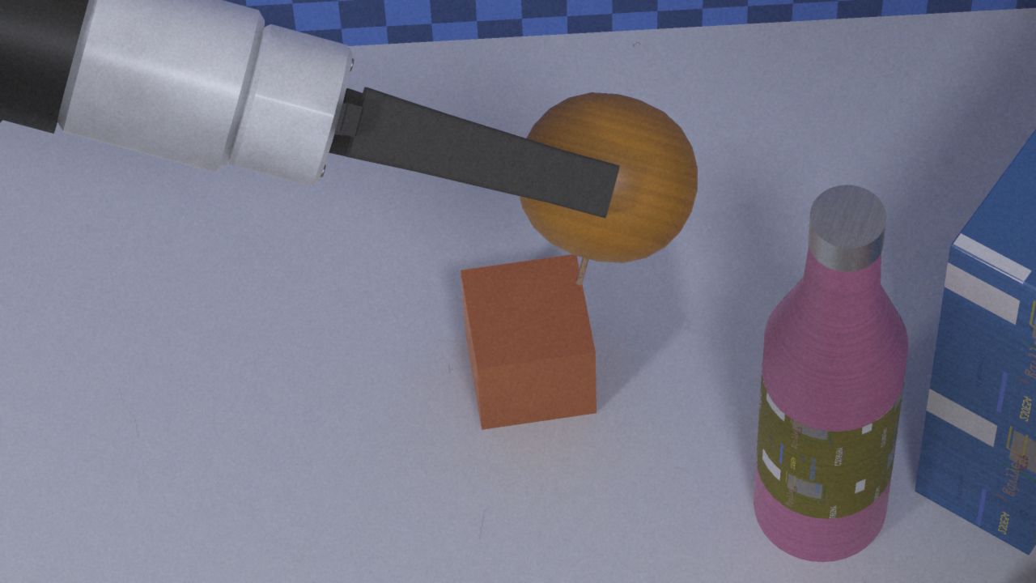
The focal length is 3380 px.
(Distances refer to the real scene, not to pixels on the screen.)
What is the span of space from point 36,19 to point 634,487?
44.3cm

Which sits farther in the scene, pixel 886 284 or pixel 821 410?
pixel 886 284

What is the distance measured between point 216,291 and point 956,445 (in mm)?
361

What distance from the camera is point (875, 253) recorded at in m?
1.330

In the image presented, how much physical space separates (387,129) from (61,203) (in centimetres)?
46.7

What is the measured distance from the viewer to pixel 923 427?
1.541m

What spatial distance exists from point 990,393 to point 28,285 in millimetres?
467

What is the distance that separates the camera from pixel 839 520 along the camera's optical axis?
58.03 inches

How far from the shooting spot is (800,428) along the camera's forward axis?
1.414 meters

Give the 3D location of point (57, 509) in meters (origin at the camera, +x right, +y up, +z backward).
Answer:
(-0.208, -0.099, -1.531)

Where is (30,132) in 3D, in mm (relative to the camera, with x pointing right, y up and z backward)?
(-237, 77, -1645)

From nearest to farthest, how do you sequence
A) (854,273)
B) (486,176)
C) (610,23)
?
(486,176), (854,273), (610,23)

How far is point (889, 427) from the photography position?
1.428m

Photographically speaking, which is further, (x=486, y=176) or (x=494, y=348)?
(x=494, y=348)

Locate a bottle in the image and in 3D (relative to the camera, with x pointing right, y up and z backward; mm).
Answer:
(831, 389), at (129, -40, -1385)

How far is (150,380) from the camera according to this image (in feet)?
5.139

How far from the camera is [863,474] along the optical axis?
1446 millimetres

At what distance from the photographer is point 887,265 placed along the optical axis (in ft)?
5.214
